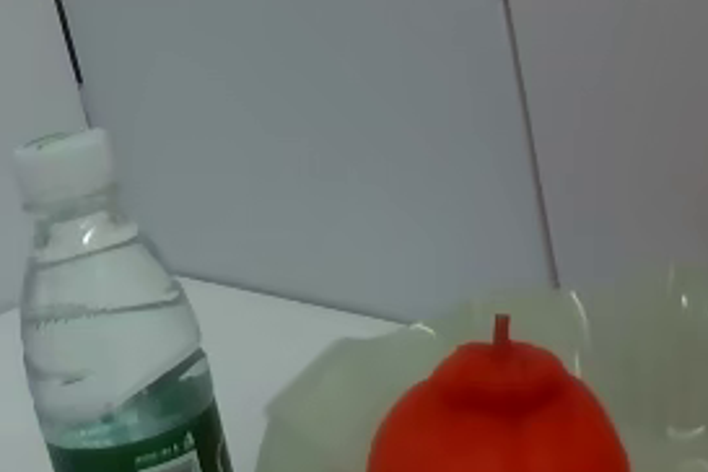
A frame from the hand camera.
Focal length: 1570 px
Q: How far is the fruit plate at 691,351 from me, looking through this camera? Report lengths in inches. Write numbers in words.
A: twenty-three inches
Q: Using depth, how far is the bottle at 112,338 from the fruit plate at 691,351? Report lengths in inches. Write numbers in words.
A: nine inches
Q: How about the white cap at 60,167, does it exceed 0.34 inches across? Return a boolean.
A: true
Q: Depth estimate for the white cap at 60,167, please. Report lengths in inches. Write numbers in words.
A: twenty inches
